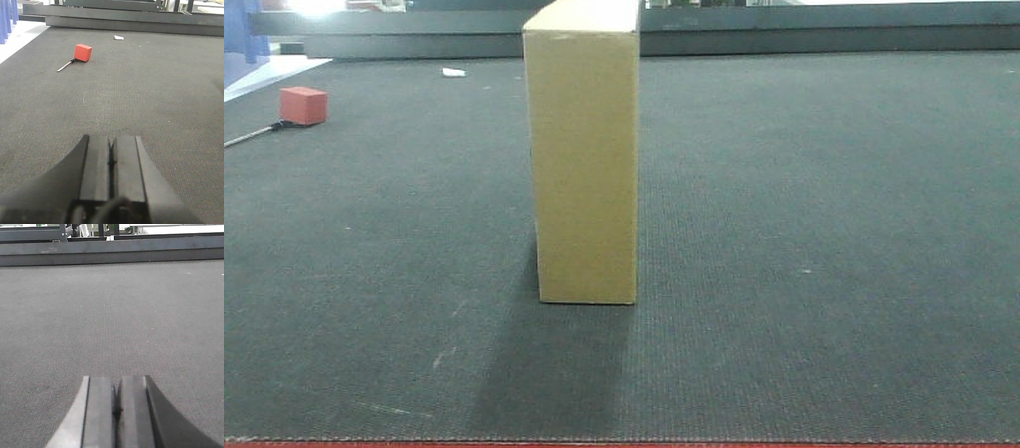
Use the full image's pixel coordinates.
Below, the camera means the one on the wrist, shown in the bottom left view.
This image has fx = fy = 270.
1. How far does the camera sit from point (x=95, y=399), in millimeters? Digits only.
96
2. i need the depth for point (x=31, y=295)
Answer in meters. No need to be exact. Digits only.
0.68
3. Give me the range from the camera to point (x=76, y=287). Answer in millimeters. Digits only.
727
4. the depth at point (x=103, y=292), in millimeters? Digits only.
680
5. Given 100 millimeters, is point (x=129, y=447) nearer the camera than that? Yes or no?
yes
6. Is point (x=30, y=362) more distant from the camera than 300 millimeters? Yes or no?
yes
